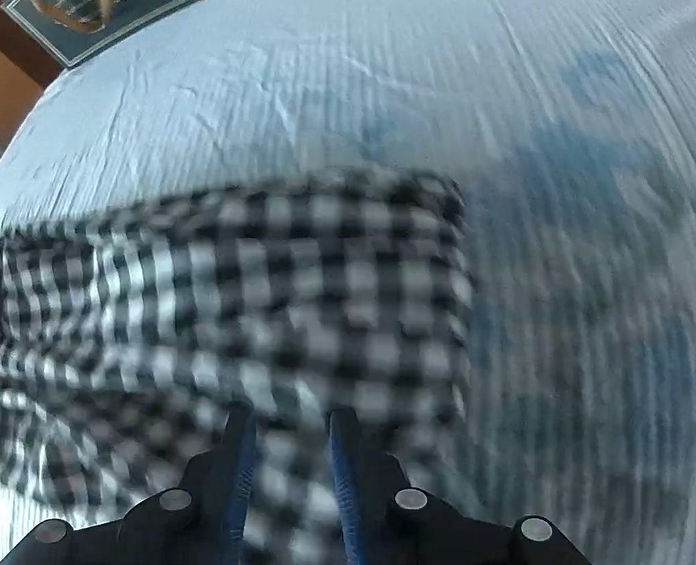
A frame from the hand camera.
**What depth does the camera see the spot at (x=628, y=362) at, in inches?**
5.8in

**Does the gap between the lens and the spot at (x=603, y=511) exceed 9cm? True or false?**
true

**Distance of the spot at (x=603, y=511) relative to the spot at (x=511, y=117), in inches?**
7.9in

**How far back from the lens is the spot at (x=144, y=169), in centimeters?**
27.8cm

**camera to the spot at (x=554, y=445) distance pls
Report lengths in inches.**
5.7in

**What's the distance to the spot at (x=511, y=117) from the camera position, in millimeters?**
211mm

